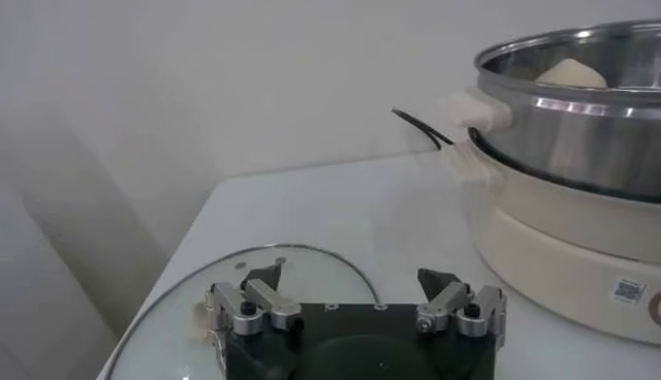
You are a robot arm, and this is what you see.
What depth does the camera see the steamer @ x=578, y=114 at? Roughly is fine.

Approximately 9 inches.

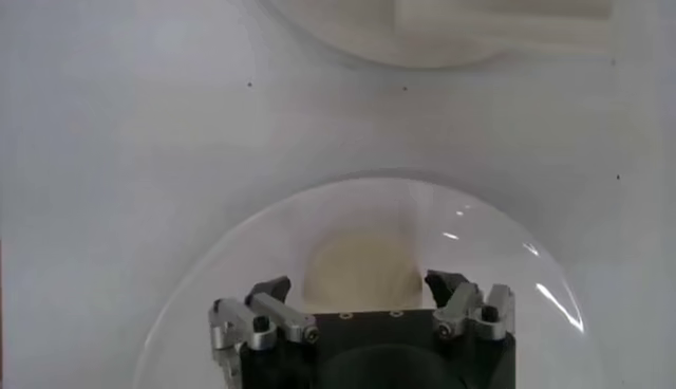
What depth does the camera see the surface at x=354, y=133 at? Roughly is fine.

Approximately 10 inches.

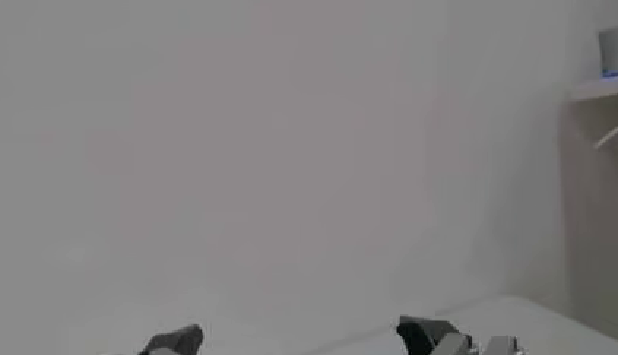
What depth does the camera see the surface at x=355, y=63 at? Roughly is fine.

Approximately 20 inches.

